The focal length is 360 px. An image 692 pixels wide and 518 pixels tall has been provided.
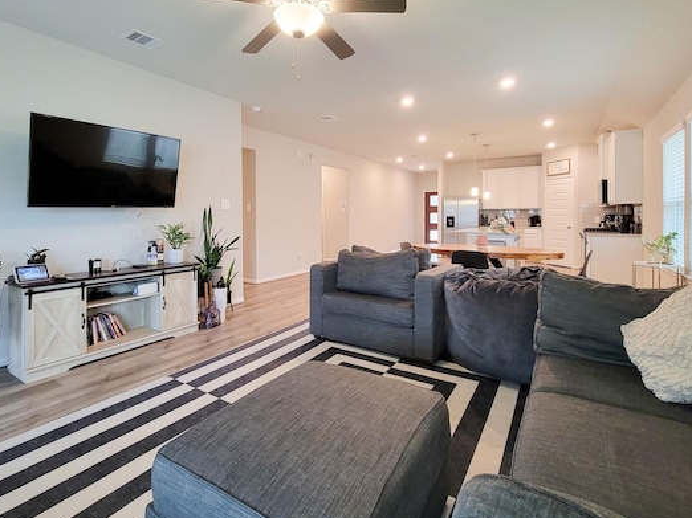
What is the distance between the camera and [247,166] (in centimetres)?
589

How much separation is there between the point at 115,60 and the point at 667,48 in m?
4.83

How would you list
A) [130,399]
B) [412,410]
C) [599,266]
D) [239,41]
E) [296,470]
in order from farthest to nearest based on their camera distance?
[599,266] → [239,41] → [130,399] → [412,410] → [296,470]

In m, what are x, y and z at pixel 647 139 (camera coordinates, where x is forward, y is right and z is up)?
(5.31, 4.21, 1.69)

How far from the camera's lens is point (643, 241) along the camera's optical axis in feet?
15.6

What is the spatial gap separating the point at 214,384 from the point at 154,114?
2.81 meters

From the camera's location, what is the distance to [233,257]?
4689 millimetres

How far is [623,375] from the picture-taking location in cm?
170

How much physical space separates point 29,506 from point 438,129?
6197 millimetres

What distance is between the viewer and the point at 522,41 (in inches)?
120

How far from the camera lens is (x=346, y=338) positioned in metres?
3.27

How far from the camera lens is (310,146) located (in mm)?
7031

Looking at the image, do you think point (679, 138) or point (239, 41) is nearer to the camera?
point (239, 41)

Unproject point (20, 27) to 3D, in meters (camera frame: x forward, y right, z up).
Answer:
(2.59, -2.55, 1.82)

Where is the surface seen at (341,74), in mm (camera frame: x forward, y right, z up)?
(3643, -57, 1899)

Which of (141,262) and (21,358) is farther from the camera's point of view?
(141,262)

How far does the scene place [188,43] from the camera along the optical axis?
2906 millimetres

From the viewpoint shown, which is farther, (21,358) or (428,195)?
(428,195)

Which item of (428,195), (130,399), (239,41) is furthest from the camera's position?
(428,195)

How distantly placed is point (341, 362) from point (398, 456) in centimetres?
183

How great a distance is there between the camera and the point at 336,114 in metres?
5.07

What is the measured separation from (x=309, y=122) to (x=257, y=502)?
529 cm

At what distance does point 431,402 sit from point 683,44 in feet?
11.9
